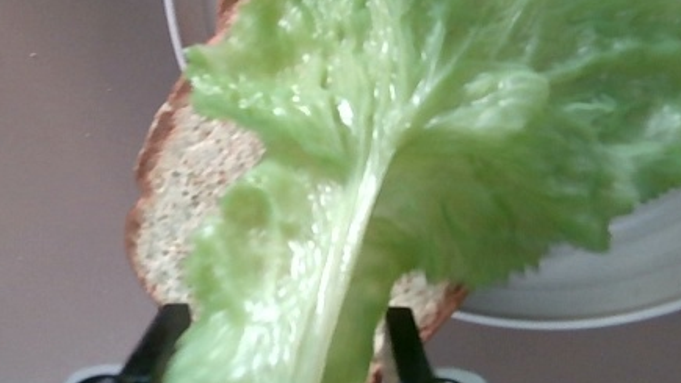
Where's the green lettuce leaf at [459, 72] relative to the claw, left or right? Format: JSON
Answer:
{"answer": "right"}
